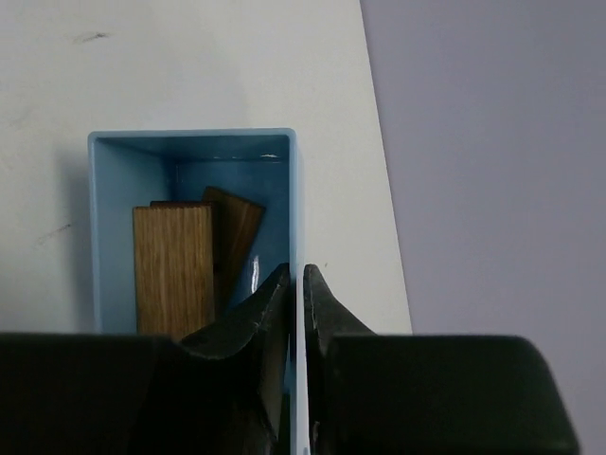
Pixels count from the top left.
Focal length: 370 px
Measured sideways from the fingers, the position of the darker brown block at pixel (237, 232) is 27 mm left.
In the left-right direction, the light blue box at pixel (194, 142) is displaced from the claw by 38 mm left.
The along-axis distance from the fingertips to the light blue box at pixel (194, 142) works out to 32 mm.
The distance separating the tan wood block at pixel (172, 265) from the fingertips is 49 mm.
The camera sees the darker brown block at pixel (237, 232) at a depth of 165 mm.
